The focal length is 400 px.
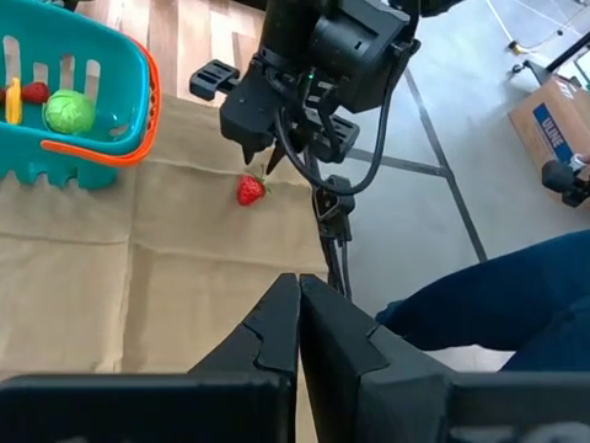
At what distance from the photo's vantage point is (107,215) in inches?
15.45

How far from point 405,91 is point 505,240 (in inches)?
42.75

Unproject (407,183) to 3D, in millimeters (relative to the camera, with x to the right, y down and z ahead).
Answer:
(579, -194, 2111)

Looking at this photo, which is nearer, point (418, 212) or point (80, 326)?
point (80, 326)

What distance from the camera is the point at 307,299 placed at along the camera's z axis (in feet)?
0.292

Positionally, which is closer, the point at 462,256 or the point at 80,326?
the point at 80,326

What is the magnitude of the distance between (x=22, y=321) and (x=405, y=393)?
36.3cm

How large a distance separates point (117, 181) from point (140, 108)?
3.55 inches

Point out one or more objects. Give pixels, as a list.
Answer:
- person (536, 295)

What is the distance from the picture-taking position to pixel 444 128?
256.4 cm

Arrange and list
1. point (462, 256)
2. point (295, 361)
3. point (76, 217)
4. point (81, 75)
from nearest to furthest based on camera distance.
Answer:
1. point (295, 361)
2. point (76, 217)
3. point (81, 75)
4. point (462, 256)

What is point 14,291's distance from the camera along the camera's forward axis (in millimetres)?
321

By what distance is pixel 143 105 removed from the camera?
0.373 meters

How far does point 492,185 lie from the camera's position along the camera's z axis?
2.495 meters

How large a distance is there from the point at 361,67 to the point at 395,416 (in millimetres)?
311

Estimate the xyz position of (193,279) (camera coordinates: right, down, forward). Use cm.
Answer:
(-10.4, 6.0, 40.1)

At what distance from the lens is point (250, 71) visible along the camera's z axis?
37.8cm

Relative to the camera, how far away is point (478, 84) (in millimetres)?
3148
